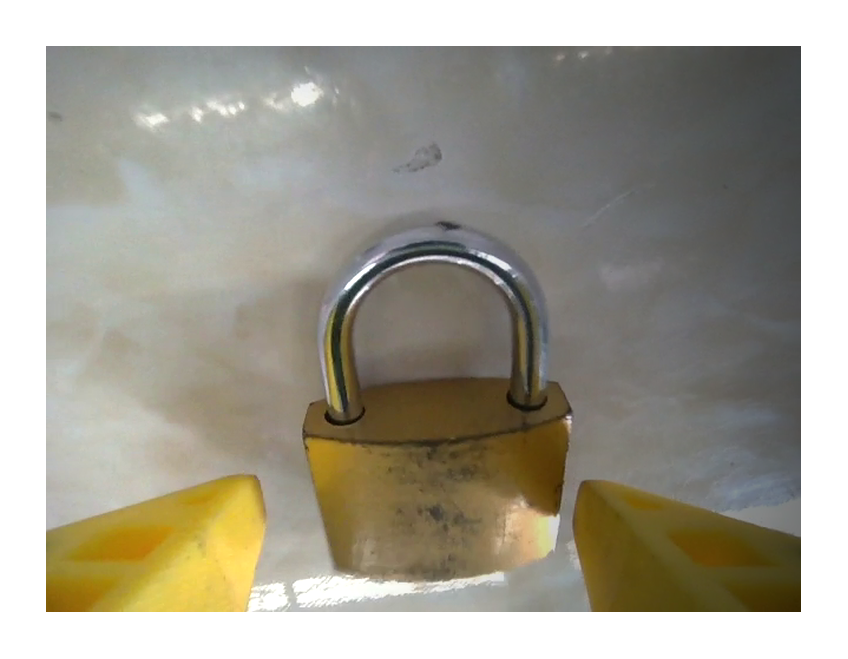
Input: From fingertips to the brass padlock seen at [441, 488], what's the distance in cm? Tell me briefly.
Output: The brass padlock seen at [441, 488] lies roughly 1.3 centimeters from the fingertips.
